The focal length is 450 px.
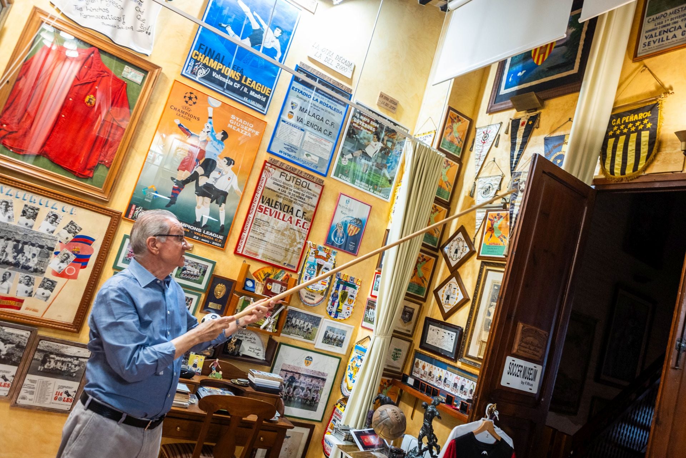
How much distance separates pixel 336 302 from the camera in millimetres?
4594

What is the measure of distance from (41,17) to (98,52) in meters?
0.40

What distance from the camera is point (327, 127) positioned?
462 cm

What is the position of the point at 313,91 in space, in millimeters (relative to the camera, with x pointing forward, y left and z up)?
(4547, 299, 1380)

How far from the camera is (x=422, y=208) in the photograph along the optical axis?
178 inches

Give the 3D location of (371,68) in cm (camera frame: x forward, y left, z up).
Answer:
(487, -30, 172)

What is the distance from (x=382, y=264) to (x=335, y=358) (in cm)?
106

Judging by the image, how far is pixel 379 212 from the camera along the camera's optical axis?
492 centimetres

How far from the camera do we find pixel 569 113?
396 cm

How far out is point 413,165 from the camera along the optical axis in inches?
176

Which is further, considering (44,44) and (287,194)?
(287,194)

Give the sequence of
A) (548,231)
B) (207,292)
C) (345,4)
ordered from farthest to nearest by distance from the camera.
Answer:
(345,4) > (207,292) > (548,231)

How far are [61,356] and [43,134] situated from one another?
1.67 meters

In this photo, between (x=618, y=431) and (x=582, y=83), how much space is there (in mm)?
3261

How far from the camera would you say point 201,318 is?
3947 mm

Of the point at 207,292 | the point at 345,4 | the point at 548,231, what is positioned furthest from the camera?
the point at 345,4

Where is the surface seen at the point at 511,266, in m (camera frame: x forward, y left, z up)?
(3.04, -1.13, -0.25)

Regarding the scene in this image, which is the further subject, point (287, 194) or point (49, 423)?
point (287, 194)

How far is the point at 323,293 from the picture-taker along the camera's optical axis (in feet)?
14.8

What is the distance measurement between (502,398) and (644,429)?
8.97 ft

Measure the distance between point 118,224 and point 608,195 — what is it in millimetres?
4549

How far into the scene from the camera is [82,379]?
3531 mm

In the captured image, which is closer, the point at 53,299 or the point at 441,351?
the point at 53,299
